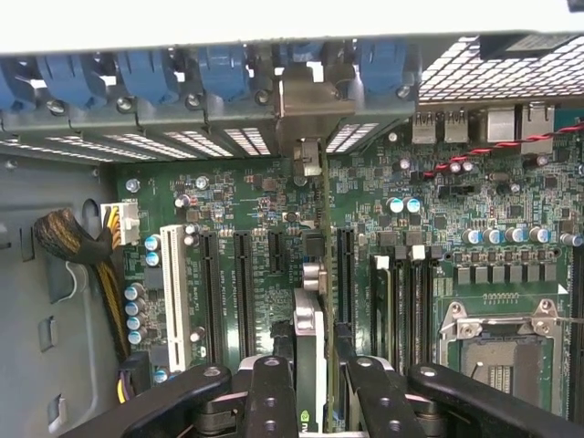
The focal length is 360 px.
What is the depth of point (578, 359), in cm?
22.0
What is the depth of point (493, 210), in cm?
21.4
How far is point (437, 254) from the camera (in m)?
0.200
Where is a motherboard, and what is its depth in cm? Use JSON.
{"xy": [451, 260], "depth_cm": 21.7}
